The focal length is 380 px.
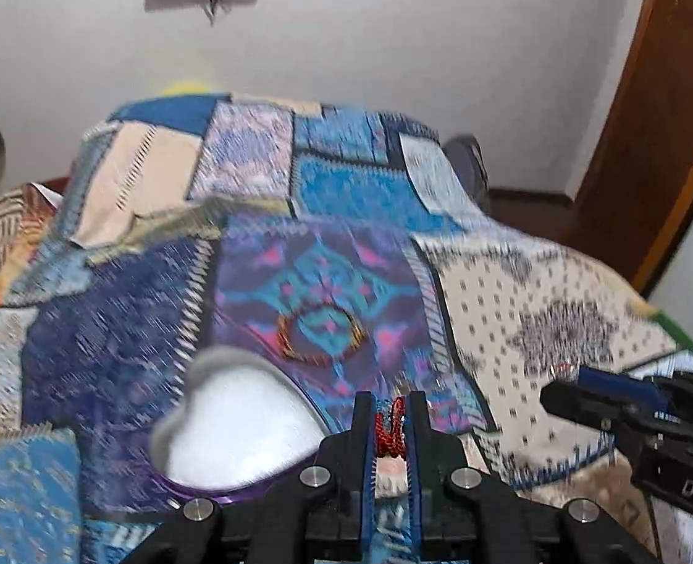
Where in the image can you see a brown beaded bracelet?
(320, 334)

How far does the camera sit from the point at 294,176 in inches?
24.88

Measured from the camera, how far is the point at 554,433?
0.787 ft

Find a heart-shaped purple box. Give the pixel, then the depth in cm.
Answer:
(243, 430), 19.4 cm

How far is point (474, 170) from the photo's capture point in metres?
1.53

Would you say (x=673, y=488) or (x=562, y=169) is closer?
(x=673, y=488)

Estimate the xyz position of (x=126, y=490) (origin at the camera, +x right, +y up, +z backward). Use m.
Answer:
(-0.139, -0.121, -0.177)

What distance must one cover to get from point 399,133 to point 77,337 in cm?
73.1

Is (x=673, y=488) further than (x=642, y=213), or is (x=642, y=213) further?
(x=642, y=213)

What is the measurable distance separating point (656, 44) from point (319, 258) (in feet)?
7.16

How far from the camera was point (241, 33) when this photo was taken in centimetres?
114.2

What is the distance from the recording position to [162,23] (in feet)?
3.33

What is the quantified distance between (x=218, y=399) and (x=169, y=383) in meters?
0.05

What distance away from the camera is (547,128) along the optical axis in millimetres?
1730

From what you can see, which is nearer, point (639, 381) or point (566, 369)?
point (639, 381)

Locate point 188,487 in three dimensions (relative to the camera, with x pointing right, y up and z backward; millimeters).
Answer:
(-83, -100, -160)

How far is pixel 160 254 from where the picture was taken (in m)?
0.32

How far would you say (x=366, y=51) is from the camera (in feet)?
4.28

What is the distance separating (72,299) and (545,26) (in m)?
1.99
